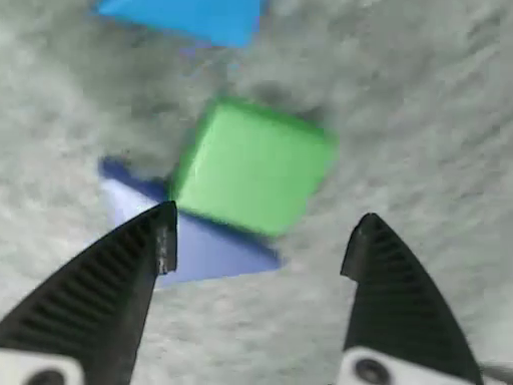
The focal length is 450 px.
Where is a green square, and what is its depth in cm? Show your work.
Location: (249, 171)
Edges: (191, 148), (316, 188)
Apparent size = sqrt((316 - 191)^2 + (188 - 148)^2) = 131 px
Real size: about 3.8 cm
Depth = focal length * real size / apparent size = 450 * 3.8 / 131 = 13.1 cm
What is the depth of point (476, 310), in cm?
17.7
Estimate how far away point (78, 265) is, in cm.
9.8
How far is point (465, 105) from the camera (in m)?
0.127
